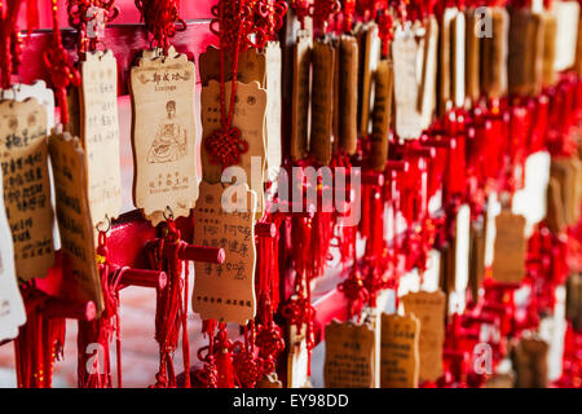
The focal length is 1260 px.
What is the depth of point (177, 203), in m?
0.947
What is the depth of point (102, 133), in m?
0.868
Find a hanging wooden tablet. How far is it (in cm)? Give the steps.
Location: (101, 135)
Endpoints: (98, 51), (105, 225)
Span in the image = sqrt((105 - 98)^2 + (225 - 51)^2) = 174 px
Real span ≈ 12.0 cm
Depth = focal length * real span / span in the image = 1260 * 12.0 / 174 = 86.9 cm
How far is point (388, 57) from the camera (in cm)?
123.1
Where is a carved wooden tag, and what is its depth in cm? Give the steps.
Location: (75, 217)
Endpoints: (62, 132), (97, 312)
Span in the image = sqrt((97 - 62)^2 + (312 - 132)^2) = 183 px
Real span ≈ 11.8 cm
Depth = focal length * real span / span in the image = 1260 * 11.8 / 183 = 81.2 cm
